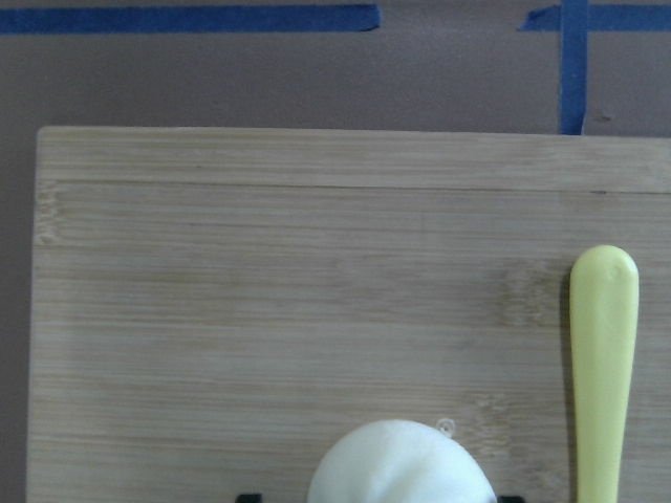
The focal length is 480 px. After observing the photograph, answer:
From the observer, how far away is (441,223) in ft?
0.537

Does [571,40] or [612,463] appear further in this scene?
[571,40]

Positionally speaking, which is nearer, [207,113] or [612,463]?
[612,463]

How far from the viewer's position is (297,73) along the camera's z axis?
0.180 metres

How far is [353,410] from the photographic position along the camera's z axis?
16.4 cm

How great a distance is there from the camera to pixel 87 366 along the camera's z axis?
0.166 metres

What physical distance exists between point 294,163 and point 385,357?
2.87 inches

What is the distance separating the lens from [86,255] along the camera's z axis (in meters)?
0.167

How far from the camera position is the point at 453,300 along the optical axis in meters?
0.163

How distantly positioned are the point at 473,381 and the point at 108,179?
0.466 feet

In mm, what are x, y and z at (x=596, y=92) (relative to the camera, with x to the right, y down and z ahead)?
(95, -58, 177)

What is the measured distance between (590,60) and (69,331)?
0.210 m

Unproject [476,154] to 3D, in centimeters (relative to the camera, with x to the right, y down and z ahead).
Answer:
(4.7, -3.2, 16.4)

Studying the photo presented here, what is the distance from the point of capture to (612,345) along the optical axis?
0.153m

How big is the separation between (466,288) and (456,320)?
1.1cm

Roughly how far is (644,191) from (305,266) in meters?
0.116

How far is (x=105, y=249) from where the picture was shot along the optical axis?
0.167 meters

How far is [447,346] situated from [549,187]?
0.064 metres

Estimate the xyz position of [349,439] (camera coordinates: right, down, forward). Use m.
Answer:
(0.004, 0.060, 0.153)

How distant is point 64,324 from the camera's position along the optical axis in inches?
6.55
